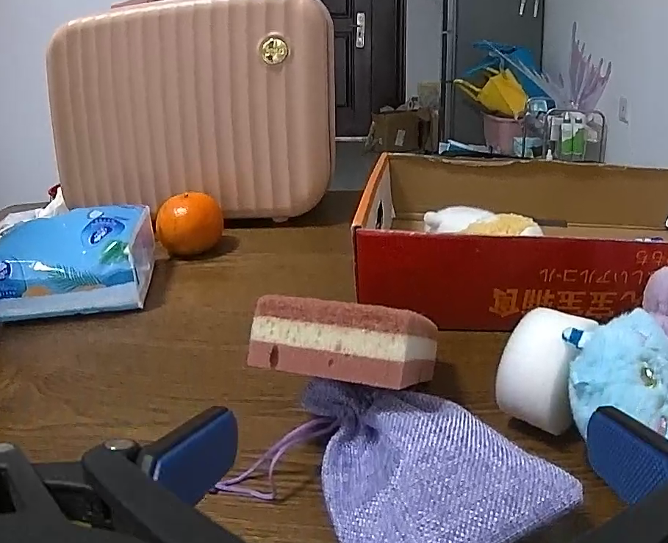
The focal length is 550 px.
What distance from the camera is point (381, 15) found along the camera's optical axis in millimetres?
4323

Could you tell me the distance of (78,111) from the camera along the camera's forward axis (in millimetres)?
510

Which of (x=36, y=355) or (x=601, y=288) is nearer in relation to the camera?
(x=601, y=288)

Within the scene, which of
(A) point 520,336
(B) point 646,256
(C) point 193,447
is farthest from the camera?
(B) point 646,256

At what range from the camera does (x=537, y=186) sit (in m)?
0.520

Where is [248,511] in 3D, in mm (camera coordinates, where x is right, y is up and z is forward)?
(-40, -105, 225)

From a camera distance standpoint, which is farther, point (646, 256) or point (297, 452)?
point (646, 256)

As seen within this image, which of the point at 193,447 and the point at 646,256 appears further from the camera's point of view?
the point at 646,256

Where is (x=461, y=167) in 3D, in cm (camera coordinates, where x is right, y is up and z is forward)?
(12.4, 10.3, 52.5)

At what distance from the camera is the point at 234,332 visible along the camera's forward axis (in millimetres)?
370

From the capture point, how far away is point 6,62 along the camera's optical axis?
8.323 feet

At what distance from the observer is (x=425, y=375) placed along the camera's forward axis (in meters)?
0.239

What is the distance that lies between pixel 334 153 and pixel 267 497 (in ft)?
1.316

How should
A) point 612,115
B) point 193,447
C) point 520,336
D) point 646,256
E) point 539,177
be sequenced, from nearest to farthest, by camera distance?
point 193,447, point 520,336, point 646,256, point 539,177, point 612,115

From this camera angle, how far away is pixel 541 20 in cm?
265.4

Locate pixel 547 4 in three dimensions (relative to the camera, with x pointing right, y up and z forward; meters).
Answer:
(1.106, 1.463, 2.562)

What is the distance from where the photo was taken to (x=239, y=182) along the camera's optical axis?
53.4 centimetres

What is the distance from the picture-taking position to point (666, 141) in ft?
4.611

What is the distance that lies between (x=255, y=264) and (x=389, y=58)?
4.426 m

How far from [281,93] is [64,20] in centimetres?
265.5

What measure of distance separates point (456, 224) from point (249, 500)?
0.861 feet

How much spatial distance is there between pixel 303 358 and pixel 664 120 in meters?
1.627

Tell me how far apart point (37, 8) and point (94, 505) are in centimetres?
316.0
